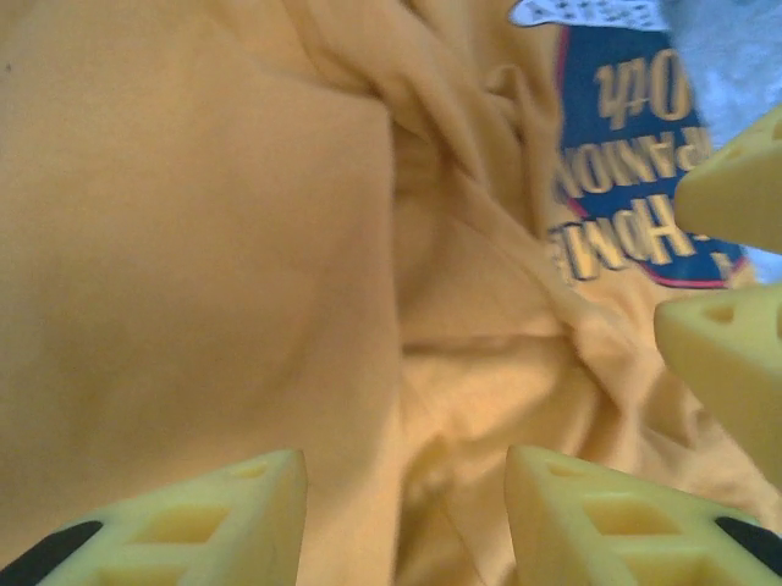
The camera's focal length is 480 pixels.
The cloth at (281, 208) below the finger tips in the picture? No.
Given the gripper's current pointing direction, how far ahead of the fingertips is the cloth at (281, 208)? Roughly 9.0 centimeters ahead of the tips.
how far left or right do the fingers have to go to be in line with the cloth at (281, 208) For the cloth at (281, 208): 4.1 centimeters to the left.
